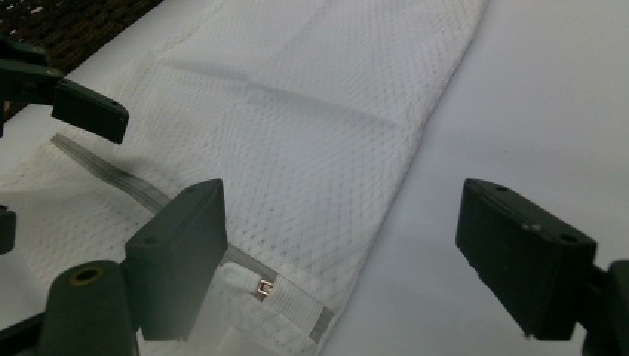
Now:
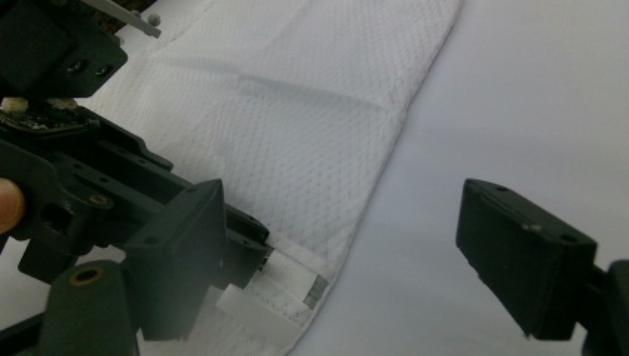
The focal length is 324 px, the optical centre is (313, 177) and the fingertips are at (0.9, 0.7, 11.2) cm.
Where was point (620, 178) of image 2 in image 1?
out of view
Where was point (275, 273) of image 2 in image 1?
[278, 304]
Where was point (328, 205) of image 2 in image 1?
[339, 226]
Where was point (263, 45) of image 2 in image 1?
[273, 52]
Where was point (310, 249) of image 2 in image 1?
[317, 277]
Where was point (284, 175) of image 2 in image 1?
[291, 191]
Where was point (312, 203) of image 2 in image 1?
[321, 224]
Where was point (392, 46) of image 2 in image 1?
[408, 59]
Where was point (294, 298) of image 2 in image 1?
[299, 333]
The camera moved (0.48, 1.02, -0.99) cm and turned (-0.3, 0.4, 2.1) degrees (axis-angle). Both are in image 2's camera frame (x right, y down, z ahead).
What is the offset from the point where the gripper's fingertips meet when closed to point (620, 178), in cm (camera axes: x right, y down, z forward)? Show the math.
Same point in image 1: out of view, so can't triangulate
Depth by eye ≈ 15.8 cm
Right of the camera = (x - centre x) · depth / focal length = (620 - 313) · 15.8 / 324 = 15.0 cm
Down from the camera = (y - centre y) · depth / focal length = (178 - 177) · 15.8 / 324 = 0.0 cm
Offset = (right, down, depth) - fingertips = (15.0, 0.0, 15.8) - (0.9, 0.7, 11.2) = (14.1, -0.7, 4.6) cm
Would the fingertips close on that exact spot? no
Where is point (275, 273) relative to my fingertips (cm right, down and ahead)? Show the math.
Same point in image 1: (278, 304)
Lens distortion: small
With the camera's turn undone = (278, 304) rotated by (0.3, -0.4, -2.1) degrees = (280, 303)
Parallax in y = 303 - 273 = 30 px
Pixels from centre = 303 - 177 = 126 px
Depth = (focal length · move down - pixels from centre · move ahead) / parallax = (324 · 1.02 - 126 · (-0.99)) / 30 = (330.48 - (-124.74)) / 30 = 455.22 / 30 = 15.2 cm
Right of the camera = (x - centre x) · depth / focal length = (275 - 313) · 15.2 / 324 = -1.8 cm
Down from the camera = (y - centre y) · depth / focal length = (273 - 177) · 15.2 / 324 = 4.5 cm
Offset = (right, down, depth) - fingertips = (-1.8, 4.5, 15.2) - (0.9, 0.7, 11.2) = (-2.7, 3.8, 4.0) cm
Would the fingertips close on that exact spot? no
